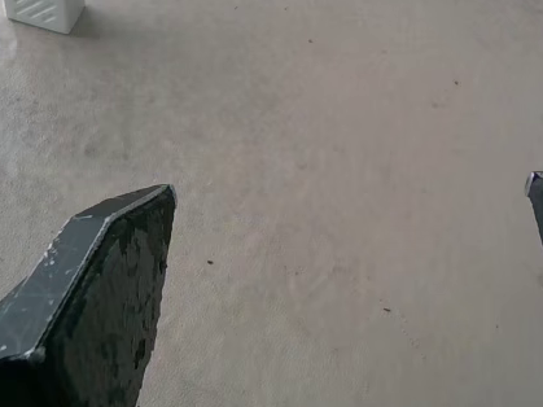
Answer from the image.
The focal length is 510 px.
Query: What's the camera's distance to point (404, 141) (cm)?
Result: 18.8
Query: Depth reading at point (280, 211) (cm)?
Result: 16.1
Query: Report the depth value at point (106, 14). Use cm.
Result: 18.2
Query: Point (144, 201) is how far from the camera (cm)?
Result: 9.0
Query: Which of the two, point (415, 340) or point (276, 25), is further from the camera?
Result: point (276, 25)
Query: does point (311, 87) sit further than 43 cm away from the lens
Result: no
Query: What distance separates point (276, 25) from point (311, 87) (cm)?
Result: 3.3
